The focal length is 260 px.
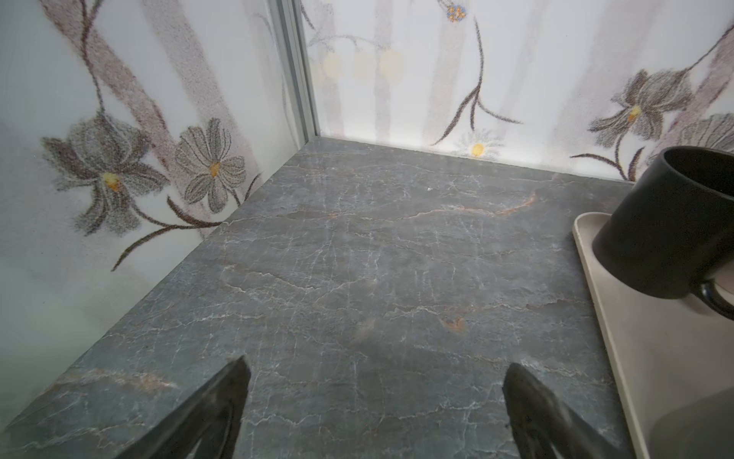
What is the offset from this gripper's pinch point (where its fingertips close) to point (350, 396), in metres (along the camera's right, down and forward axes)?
(-0.017, 0.062, 0.088)

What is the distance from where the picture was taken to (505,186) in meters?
0.35

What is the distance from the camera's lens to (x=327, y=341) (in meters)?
0.21

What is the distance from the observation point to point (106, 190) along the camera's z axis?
0.784 feet

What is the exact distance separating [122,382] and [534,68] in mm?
539

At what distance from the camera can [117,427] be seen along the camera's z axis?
0.566 feet

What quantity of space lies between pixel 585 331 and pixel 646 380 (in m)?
0.04

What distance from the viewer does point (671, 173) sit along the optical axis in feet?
0.63

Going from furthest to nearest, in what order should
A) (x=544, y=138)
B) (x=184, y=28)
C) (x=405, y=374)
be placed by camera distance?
(x=544, y=138) → (x=184, y=28) → (x=405, y=374)

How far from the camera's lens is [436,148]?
0.46 m

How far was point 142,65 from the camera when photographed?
0.813 feet

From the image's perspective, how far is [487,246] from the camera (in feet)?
0.91

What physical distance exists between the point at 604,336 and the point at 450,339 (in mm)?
116

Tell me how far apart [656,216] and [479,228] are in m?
0.14

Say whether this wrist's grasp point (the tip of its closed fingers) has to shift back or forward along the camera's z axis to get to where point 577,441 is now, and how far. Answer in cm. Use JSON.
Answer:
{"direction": "back", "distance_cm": 3.5}

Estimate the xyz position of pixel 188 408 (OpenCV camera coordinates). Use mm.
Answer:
(-53, 48, 73)

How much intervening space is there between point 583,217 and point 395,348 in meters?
0.25

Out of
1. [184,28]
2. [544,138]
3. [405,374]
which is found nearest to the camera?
[405,374]

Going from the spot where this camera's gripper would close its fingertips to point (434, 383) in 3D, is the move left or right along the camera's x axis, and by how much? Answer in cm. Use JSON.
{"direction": "right", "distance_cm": 4.4}

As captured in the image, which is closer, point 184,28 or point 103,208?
point 103,208

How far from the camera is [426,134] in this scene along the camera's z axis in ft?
1.48

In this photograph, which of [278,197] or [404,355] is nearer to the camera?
[404,355]

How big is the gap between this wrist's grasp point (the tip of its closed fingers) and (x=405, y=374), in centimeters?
11.3

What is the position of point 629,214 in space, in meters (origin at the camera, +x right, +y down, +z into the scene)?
(0.223, -0.010, 0.225)

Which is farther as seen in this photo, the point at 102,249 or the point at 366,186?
the point at 366,186

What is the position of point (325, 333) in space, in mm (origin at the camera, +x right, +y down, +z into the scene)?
(-42, 84, 214)

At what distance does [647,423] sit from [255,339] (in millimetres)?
281
